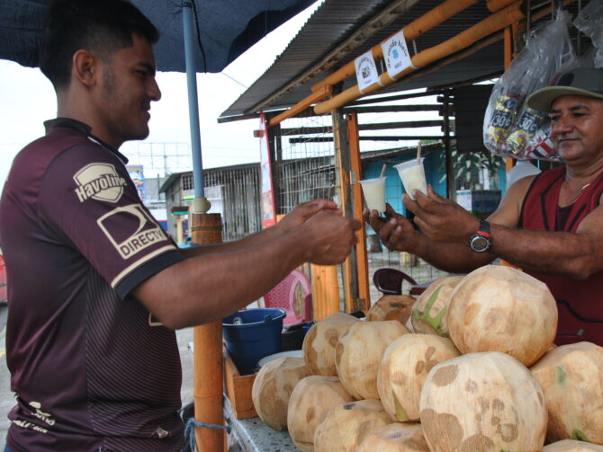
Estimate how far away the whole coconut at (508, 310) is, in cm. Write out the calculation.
Edge pixels: (445, 315), (558, 315)
True size ≈ 30.9 cm
Size in pixels = 558 - 445 = 113 px
Focal length ≈ 500 px
Depth = focal length × true size / size in pixels = 500 × 30.9 / 113 = 136.7 cm
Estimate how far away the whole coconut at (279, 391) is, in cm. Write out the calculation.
Edge pixels: (301, 357), (270, 428)
True size ≈ 31.2 cm
Size in pixels = √((301 - 270)² + (428 - 357)²) = 77 px
Depth = focal length × true size / size in pixels = 500 × 31.2 / 77 = 202.6 cm
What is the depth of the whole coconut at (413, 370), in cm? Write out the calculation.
Edge pixels: (446, 338), (394, 420)
True size ≈ 28.1 cm
Size in pixels = √((446 - 394)² + (420 - 338)²) = 97 px
Depth = focal length × true size / size in pixels = 500 × 28.1 / 97 = 144.8 cm
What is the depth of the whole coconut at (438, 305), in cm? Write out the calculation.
Edge pixels: (445, 276), (429, 333)
True size ≈ 20.5 cm
Size in pixels = √((445 - 429)² + (333 - 276)²) = 59 px
Depth = focal length × true size / size in pixels = 500 × 20.5 / 59 = 173.7 cm
